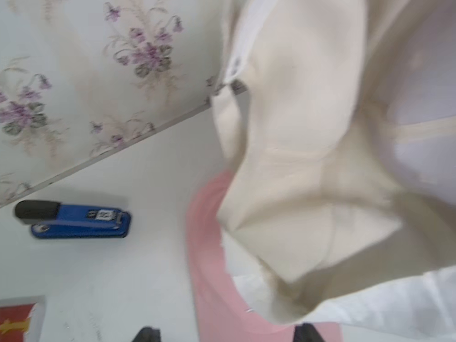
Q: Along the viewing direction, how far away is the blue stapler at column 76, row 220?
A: 42.4 cm
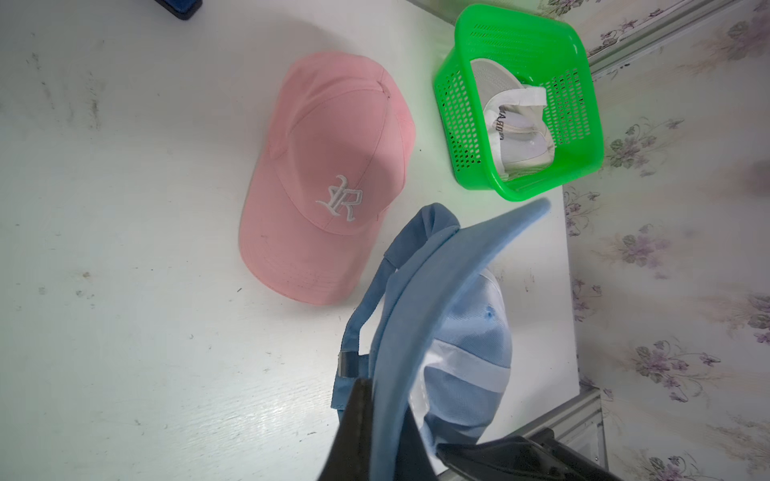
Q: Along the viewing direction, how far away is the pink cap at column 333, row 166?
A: 25.9 cm
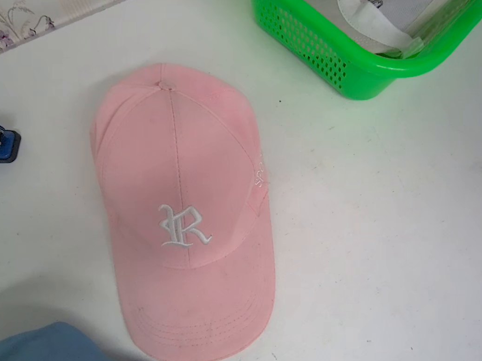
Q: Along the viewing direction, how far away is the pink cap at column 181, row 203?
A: 25.1 cm
